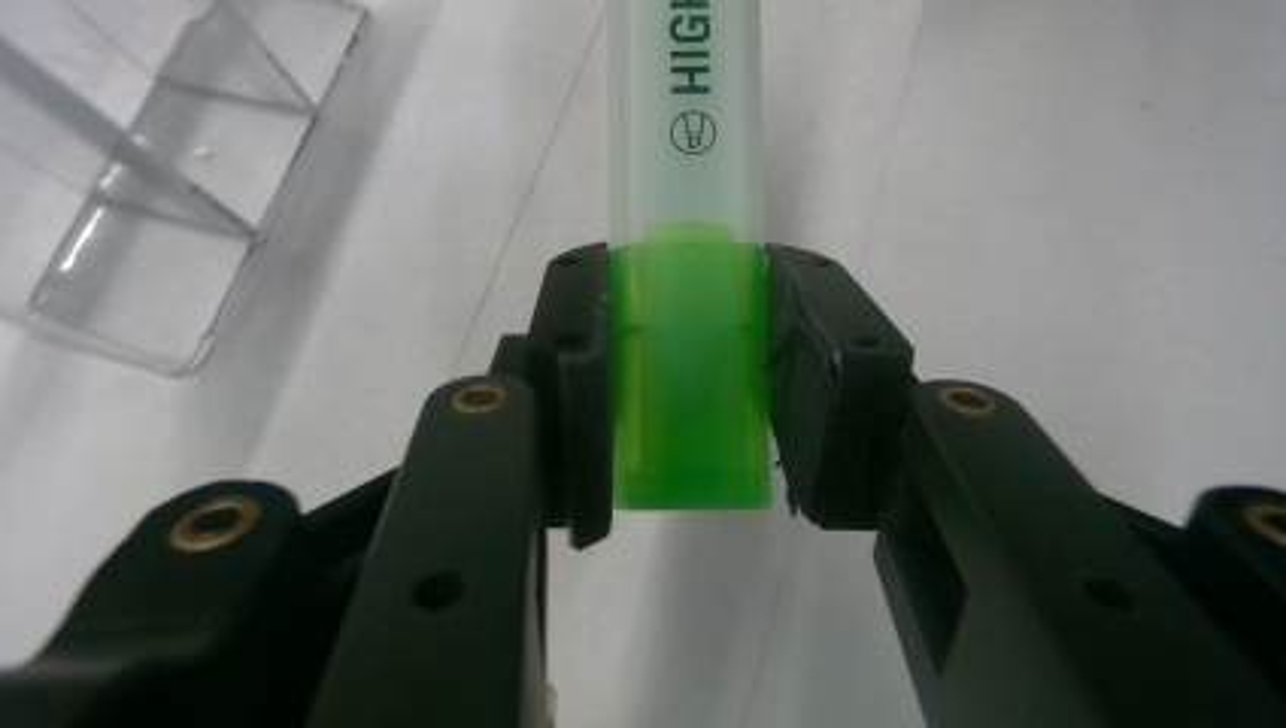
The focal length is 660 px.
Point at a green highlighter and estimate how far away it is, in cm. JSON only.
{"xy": [690, 295], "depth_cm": 9.0}
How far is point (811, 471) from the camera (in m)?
0.08
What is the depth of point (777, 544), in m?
0.15
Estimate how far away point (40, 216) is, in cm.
19.3
